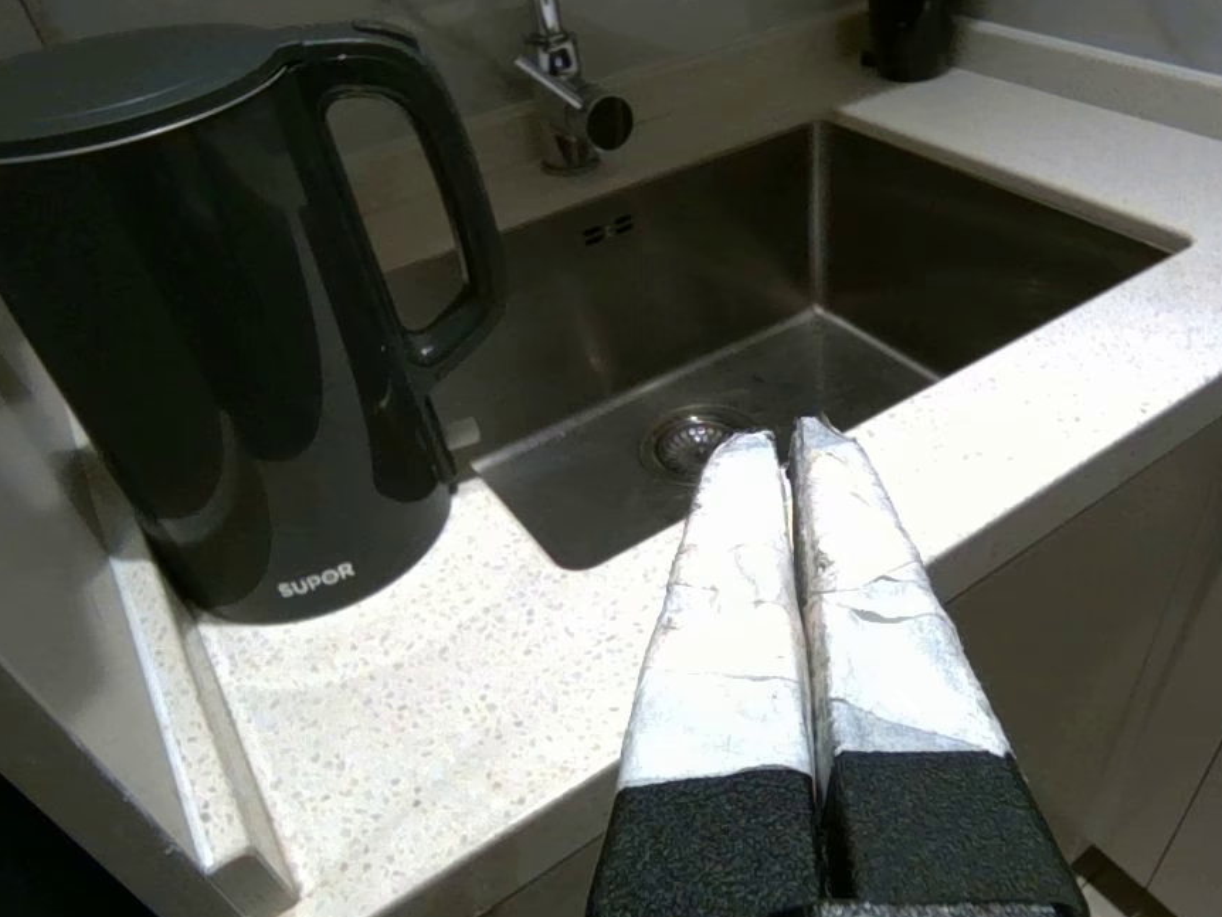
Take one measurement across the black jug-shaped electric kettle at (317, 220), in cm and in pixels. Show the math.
True size ≈ 19.3 cm
Endpoints: (68, 402), (460, 117)
Apparent size = √((460 − 68)² + (402 − 117)²) = 485 px
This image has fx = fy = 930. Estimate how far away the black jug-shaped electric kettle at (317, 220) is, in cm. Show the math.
Distance from the camera = focal length × true size ÷ apparent size = 930 × 19.3 ÷ 485 = 37.0 cm
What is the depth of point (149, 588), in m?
0.404
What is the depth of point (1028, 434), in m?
0.503
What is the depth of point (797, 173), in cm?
92.6
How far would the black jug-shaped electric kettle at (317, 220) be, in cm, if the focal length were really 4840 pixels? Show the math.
Distance from the camera = focal length × true size ÷ apparent size = 4840 × 19.3 ÷ 485 = 192.6 cm
